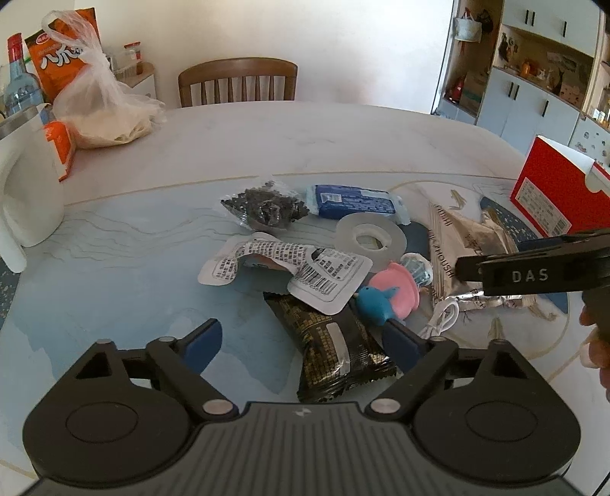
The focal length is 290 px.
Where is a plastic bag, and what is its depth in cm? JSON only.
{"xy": [267, 207], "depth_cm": 21.7}
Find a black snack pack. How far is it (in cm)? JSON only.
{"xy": [342, 357], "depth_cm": 13.3}
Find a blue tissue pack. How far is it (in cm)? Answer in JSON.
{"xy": [335, 202], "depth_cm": 24.7}
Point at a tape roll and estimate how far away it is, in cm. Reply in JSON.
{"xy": [376, 226], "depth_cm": 23.4}
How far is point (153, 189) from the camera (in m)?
0.270
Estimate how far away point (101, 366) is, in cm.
7.0
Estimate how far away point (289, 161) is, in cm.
32.4
